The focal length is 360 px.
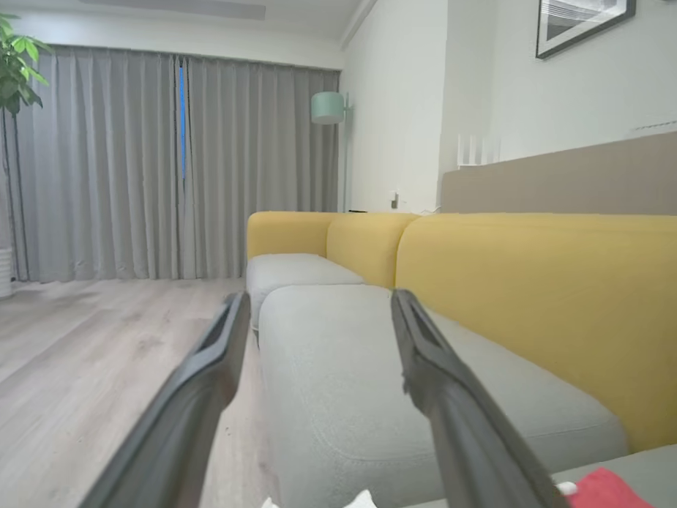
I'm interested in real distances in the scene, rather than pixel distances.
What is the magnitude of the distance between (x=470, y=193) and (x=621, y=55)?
2.236 feet

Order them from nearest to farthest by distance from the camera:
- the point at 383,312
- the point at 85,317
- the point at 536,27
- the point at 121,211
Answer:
the point at 383,312 < the point at 536,27 < the point at 85,317 < the point at 121,211

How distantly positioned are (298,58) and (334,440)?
356.5 cm

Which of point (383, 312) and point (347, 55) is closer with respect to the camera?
point (383, 312)

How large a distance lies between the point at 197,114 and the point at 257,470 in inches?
125.08

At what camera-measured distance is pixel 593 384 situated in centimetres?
71.1

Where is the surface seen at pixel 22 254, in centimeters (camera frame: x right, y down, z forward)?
(-276.3, -0.3, 290.7)

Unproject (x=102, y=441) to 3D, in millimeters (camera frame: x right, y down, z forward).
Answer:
(-678, 537, 944)

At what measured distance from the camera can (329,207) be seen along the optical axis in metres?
3.645

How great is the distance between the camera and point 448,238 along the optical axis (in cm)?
126.5

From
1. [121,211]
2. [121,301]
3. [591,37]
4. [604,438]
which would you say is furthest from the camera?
[121,211]

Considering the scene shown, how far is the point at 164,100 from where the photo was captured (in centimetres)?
314.5

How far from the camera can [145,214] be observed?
3190 millimetres

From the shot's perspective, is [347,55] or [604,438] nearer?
[604,438]

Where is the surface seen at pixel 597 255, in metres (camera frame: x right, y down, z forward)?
(0.525, 0.003, 0.743)

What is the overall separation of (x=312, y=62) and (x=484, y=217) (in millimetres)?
2886

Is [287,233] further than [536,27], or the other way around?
[287,233]

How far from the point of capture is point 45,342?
63.98 inches

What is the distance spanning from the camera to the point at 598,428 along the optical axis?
1.921 feet

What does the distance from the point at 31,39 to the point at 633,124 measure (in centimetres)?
354.6

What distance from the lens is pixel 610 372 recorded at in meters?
0.684

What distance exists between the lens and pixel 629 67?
124.0cm

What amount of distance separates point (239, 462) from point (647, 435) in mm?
883
